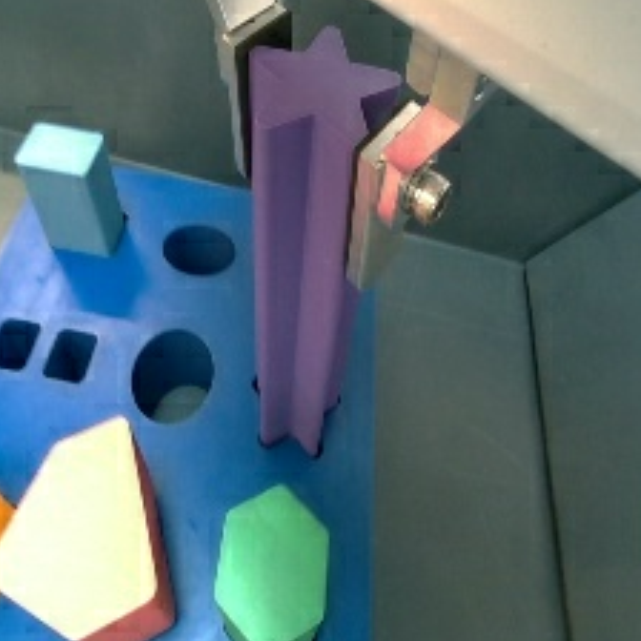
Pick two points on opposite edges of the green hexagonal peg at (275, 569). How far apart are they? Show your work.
True size ≈ 3.7 cm
Edges: (218, 569), (327, 569)
Apparent size = 327 − 218 = 109 px
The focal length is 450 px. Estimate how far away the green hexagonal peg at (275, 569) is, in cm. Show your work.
Distance = focal length × true size / apparent size = 450 × 3.7 / 109 = 15.3 cm
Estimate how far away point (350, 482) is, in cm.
21.8
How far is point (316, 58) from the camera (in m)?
0.134
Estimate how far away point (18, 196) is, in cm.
35.9
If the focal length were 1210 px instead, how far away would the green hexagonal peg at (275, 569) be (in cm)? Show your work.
Distance = focal length × true size / apparent size = 1210 × 3.7 / 109 = 41.1 cm
